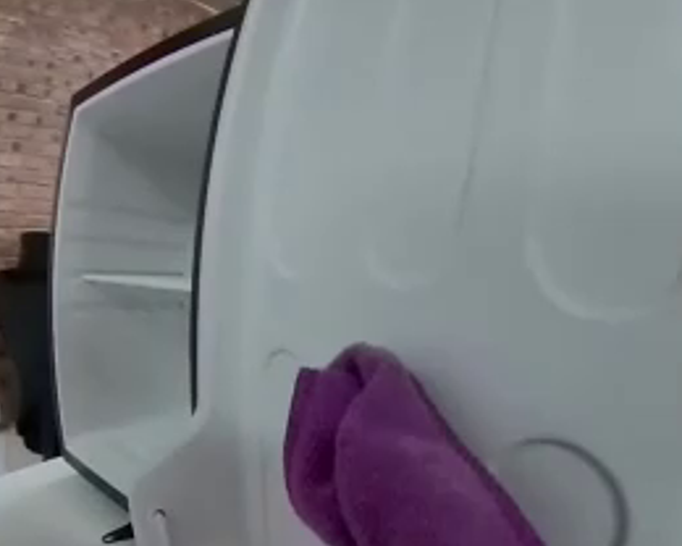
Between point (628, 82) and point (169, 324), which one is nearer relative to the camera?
point (628, 82)

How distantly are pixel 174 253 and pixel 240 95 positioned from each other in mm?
467

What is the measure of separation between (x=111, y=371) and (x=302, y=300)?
19.75 inches

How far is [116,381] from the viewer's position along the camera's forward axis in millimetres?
537

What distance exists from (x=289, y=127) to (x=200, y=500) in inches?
6.43

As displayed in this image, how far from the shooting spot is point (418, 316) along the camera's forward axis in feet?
0.344

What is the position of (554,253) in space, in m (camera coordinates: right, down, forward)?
(0.044, -0.006, 0.078)

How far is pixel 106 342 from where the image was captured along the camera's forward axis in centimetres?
52.5

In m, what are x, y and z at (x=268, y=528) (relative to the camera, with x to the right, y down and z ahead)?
(-0.038, 0.108, 0.155)

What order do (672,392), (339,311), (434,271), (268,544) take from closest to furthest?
(672,392), (434,271), (339,311), (268,544)

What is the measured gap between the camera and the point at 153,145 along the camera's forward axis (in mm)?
562

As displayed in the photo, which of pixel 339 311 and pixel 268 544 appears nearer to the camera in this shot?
pixel 339 311

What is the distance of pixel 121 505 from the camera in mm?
403

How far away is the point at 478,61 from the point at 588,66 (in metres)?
0.031

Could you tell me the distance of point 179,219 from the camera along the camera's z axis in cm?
60.9

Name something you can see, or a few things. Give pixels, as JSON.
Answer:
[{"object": "purple cloth", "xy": [415, 492]}]

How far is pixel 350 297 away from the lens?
127mm

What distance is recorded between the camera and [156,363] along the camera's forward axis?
58.5 centimetres
